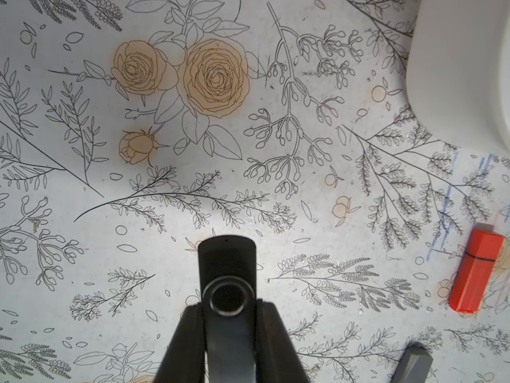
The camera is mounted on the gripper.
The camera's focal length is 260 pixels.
The longest side of the red drive is approximately 5.5 cm.
From the lens, the red drive is about 17.2 cm away.
